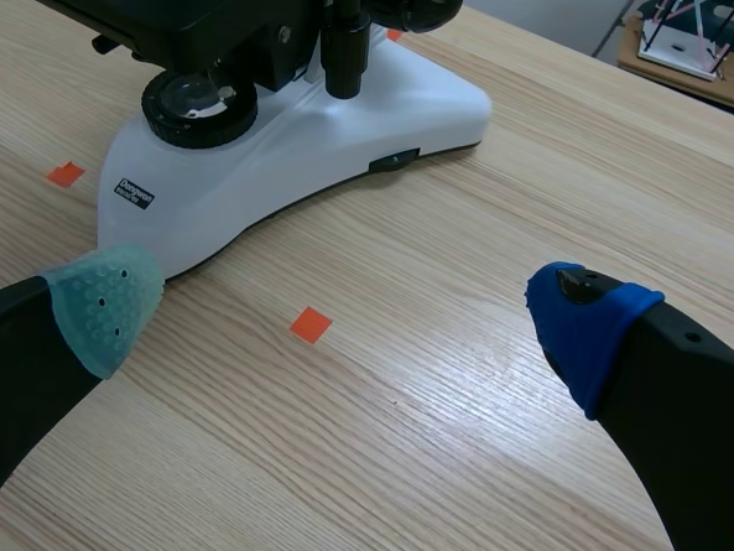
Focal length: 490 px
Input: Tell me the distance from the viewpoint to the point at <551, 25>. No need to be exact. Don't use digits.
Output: One thousand two hundred ninety-six millimetres
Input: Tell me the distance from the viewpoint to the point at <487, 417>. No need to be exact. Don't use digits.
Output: Two hundred eighty-three millimetres
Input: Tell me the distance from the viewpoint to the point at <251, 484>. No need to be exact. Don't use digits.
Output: Two hundred fifty-six millimetres
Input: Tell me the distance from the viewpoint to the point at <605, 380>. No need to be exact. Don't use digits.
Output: Ninety-two millimetres
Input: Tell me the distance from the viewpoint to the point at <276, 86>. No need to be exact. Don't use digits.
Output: Three hundred two millimetres
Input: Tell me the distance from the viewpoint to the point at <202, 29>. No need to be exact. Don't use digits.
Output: One hundred sixty millimetres
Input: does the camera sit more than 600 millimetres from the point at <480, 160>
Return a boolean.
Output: False
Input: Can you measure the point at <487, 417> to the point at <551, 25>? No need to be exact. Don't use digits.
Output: One thousand three hundred forty-eight millimetres
